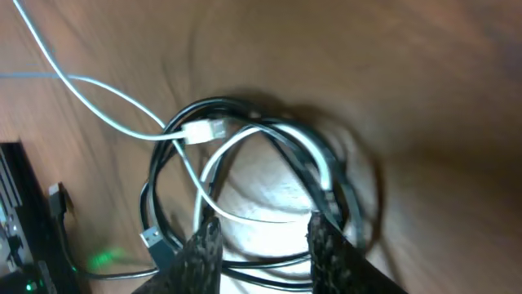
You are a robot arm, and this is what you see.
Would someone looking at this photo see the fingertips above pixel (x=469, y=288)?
Yep.
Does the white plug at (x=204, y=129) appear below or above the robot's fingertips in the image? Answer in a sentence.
In the image, the white plug at (x=204, y=129) is above the robot's fingertips.
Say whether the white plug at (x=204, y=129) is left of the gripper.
Yep.
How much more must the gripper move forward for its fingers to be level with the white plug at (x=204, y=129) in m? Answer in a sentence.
Counting only the direction the gripper points, the white plug at (x=204, y=129) is ahead of the jaw tips by 0.089 m.
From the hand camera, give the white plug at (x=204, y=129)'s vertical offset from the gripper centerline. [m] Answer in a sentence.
In the end effector frame, the vertical misalignment between the approach axis and the white plug at (x=204, y=129) is 0.009 m up.
